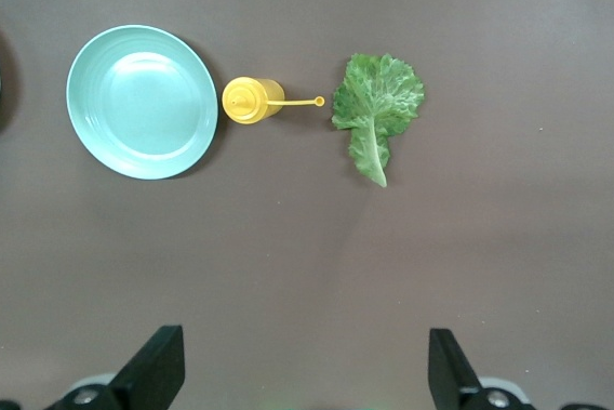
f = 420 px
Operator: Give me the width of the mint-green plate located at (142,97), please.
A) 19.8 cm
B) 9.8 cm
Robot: A
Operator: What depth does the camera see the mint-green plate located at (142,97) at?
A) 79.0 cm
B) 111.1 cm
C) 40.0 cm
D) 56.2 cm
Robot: D
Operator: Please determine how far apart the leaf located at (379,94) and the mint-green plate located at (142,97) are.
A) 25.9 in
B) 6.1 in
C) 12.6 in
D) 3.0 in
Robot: C
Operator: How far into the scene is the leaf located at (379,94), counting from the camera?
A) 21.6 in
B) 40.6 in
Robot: A
